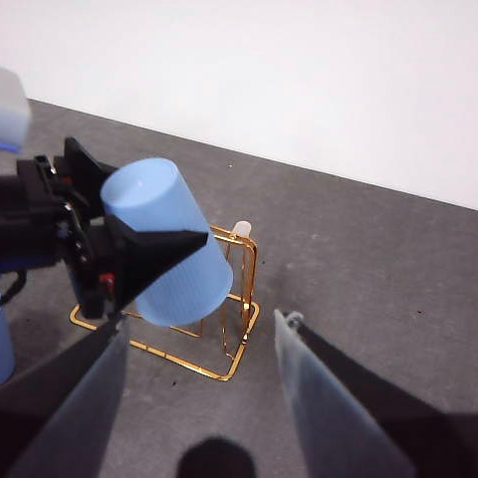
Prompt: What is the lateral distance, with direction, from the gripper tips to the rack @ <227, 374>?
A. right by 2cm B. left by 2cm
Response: A

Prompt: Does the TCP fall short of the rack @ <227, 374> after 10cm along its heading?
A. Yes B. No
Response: A

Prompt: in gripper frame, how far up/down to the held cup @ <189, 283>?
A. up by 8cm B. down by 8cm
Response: B

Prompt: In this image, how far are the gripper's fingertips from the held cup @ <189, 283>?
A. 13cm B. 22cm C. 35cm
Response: B

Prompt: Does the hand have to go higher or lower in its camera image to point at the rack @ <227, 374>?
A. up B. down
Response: B

